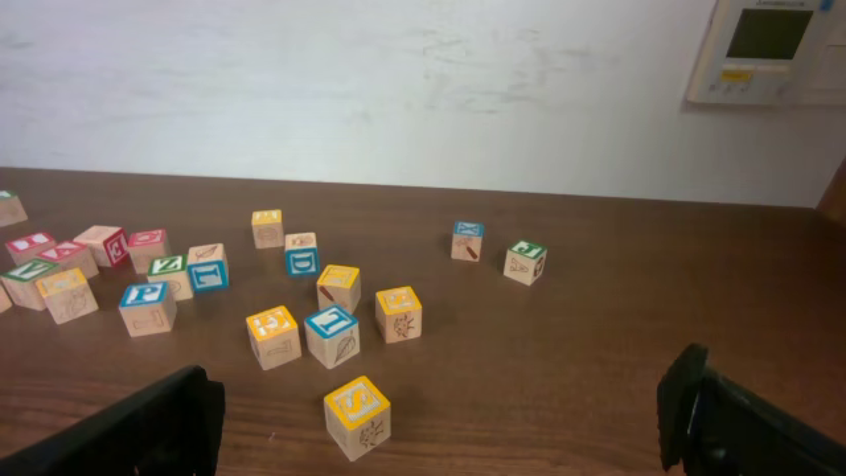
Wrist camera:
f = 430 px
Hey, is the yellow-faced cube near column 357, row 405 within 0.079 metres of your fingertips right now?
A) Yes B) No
B)
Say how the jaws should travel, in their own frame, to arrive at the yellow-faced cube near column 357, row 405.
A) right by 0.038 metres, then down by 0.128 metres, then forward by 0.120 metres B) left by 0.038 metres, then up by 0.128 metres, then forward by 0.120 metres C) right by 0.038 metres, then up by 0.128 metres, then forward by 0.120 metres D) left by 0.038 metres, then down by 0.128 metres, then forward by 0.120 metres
D)
